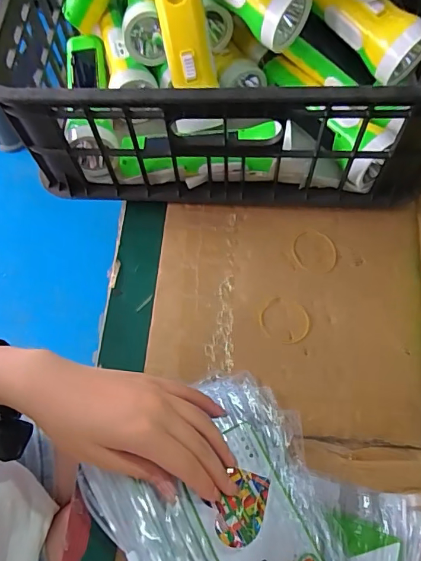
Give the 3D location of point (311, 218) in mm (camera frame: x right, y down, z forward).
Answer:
(102, -60, 450)

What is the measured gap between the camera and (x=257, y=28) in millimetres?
417

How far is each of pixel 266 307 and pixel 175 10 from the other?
27.7 centimetres

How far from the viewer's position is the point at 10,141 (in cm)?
138.5

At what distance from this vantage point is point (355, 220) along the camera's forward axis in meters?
0.447

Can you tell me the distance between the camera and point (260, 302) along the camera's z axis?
0.411 meters

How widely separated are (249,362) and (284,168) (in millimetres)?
185

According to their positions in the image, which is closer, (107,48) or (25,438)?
(25,438)

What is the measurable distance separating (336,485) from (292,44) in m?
0.415

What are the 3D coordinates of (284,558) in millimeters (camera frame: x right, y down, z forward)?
(57, 213, 312)

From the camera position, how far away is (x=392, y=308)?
41.1 centimetres

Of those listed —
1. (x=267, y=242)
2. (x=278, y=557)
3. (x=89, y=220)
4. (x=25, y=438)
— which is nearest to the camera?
(x=278, y=557)

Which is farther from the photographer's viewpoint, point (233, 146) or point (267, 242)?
point (267, 242)

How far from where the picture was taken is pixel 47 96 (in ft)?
1.130

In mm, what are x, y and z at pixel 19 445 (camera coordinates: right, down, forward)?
(-158, 138, 344)

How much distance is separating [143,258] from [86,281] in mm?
829

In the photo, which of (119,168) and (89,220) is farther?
(89,220)

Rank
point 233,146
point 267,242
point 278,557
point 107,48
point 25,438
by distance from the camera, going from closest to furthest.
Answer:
point 278,557 < point 25,438 < point 233,146 < point 267,242 < point 107,48

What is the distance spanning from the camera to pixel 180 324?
1.322 feet

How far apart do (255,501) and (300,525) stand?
0.039 metres

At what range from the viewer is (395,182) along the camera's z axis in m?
0.427

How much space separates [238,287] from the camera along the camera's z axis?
417 mm

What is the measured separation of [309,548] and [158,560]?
118 mm
